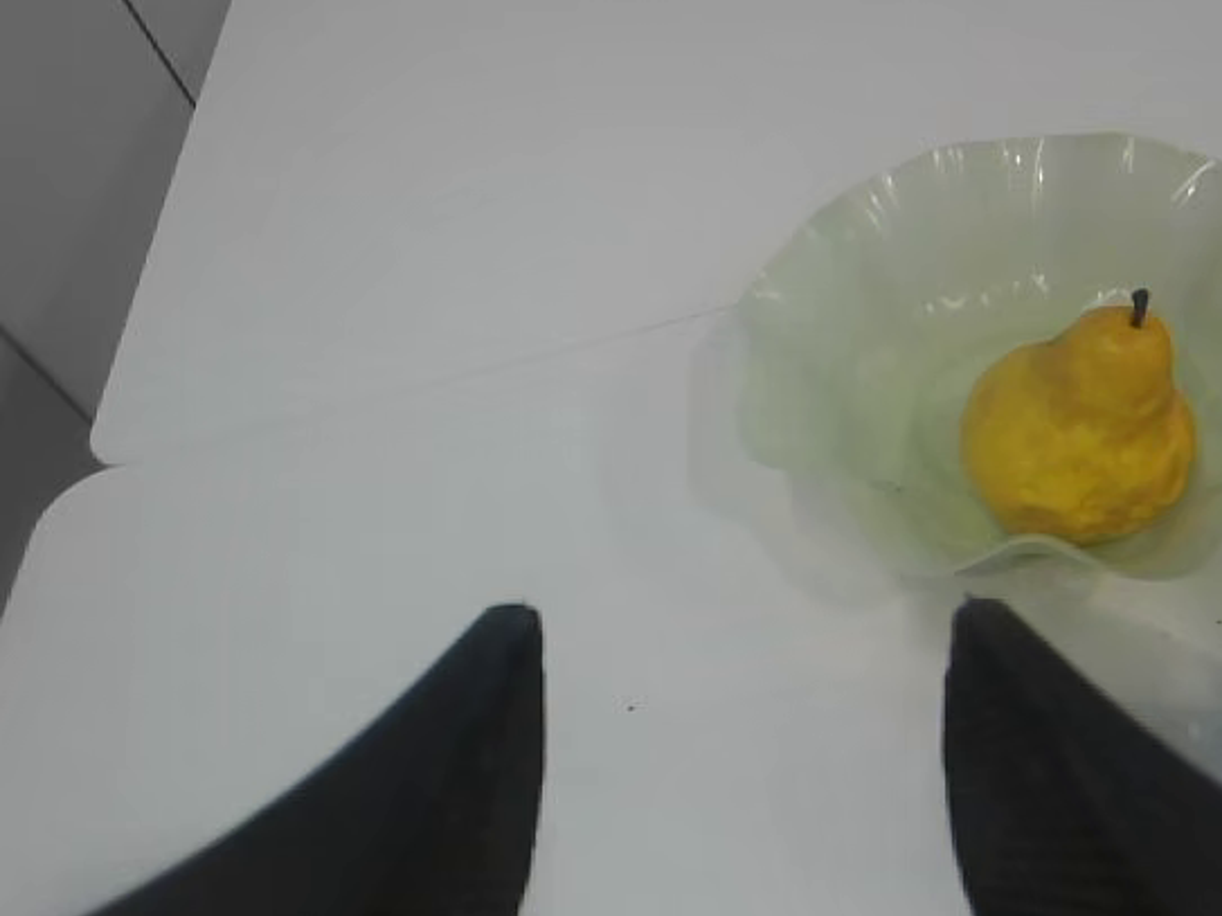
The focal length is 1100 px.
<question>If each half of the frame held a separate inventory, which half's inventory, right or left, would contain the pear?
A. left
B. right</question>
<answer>B. right</answer>
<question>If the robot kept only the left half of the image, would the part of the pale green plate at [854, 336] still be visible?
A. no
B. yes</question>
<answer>A. no</answer>
